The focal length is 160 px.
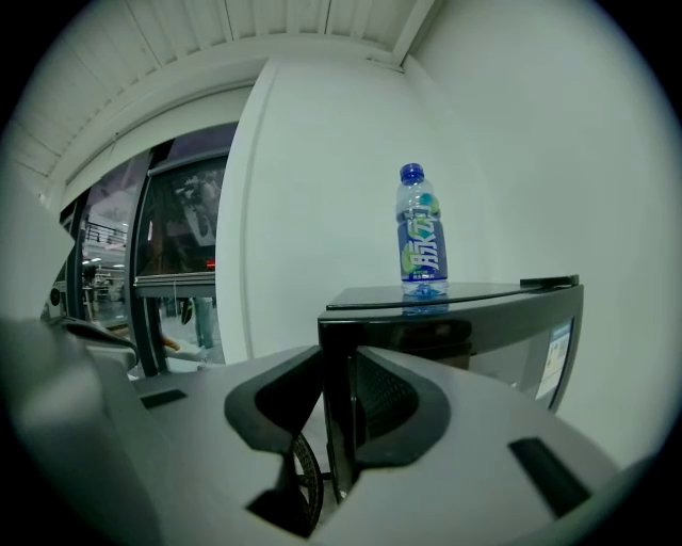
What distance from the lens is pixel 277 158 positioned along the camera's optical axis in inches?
21.13

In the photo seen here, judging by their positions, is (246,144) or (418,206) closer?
(418,206)

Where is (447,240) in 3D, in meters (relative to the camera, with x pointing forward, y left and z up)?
(0.617, -0.451, 0.122)

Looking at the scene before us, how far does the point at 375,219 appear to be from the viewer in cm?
57.3

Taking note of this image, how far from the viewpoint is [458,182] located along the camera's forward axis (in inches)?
24.76

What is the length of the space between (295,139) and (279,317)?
708 mm

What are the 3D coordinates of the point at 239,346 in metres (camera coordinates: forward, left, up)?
(0.456, 0.348, -0.261)

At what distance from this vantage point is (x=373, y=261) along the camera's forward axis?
559 mm

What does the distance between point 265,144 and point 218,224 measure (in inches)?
15.17

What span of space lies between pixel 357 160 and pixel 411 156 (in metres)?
0.280

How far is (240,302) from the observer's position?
47.0cm

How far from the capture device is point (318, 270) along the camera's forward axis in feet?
1.734

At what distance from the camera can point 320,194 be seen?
55.0 centimetres

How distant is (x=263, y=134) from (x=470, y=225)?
0.993m

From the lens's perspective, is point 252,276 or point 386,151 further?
point 386,151

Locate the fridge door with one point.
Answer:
[469, 352]

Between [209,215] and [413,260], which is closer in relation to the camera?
[413,260]

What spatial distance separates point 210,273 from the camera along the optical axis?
0.666m
